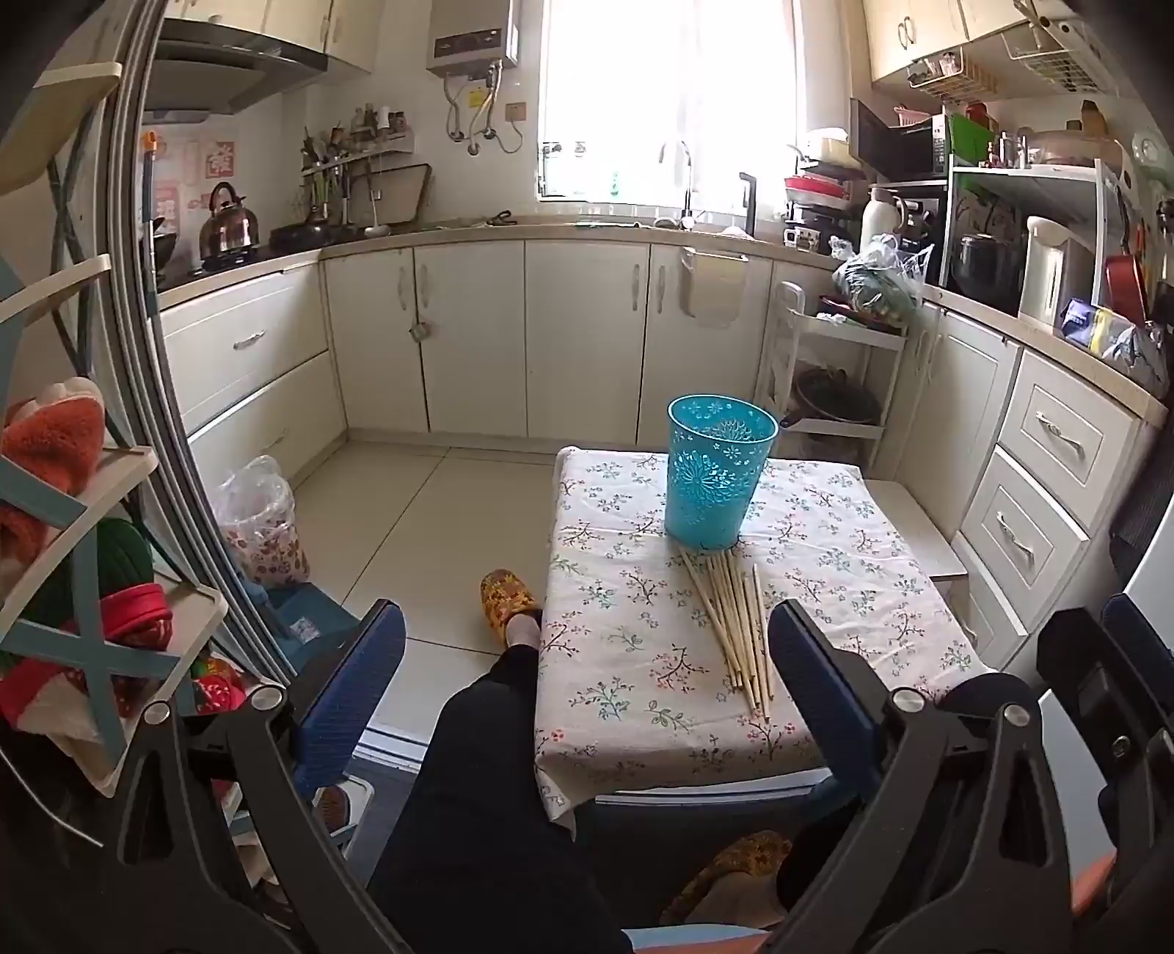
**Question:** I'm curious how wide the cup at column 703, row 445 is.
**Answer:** 10.8 centimeters

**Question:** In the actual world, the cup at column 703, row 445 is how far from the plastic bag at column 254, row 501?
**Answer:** 97.0 centimeters

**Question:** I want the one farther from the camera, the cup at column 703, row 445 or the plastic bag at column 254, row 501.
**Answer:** the plastic bag

